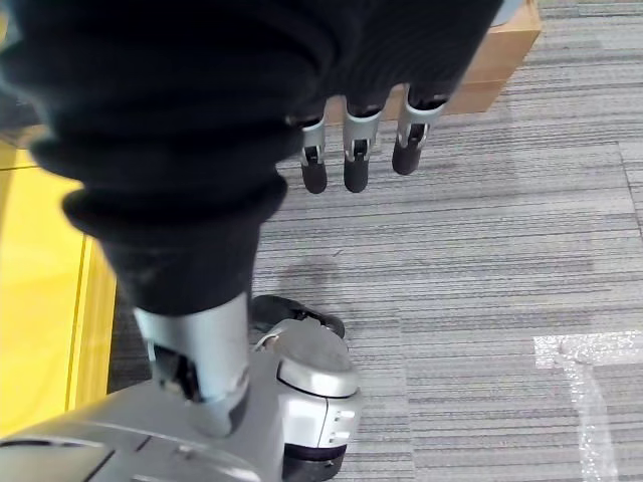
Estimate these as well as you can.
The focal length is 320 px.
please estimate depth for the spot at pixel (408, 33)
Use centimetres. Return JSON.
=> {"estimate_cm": 7.1}
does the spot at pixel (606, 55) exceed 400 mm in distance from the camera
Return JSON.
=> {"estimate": true}
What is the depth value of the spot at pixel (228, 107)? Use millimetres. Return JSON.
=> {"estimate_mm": 47}
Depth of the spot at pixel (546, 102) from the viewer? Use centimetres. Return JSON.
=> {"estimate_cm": 64.8}
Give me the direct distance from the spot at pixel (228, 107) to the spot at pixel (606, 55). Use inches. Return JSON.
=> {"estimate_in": 38.3}
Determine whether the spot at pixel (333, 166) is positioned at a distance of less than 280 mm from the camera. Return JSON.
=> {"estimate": false}
